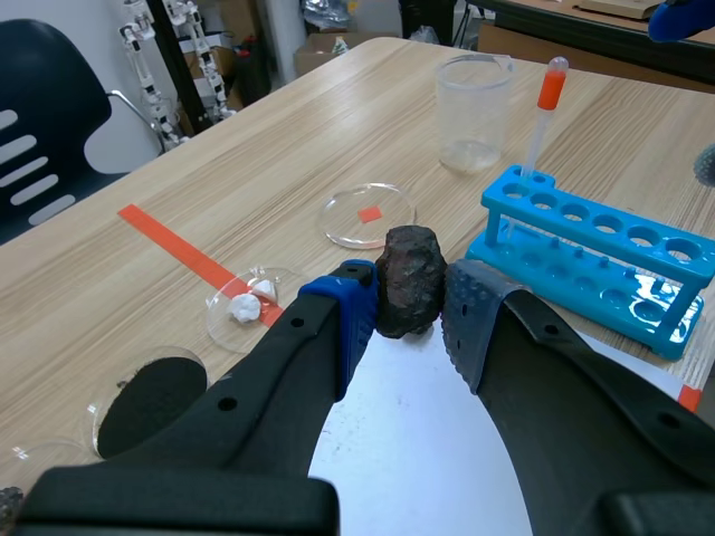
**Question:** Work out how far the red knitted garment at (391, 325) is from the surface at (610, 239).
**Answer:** Can't see any red knitted garment.

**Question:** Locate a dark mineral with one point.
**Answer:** (408, 269)

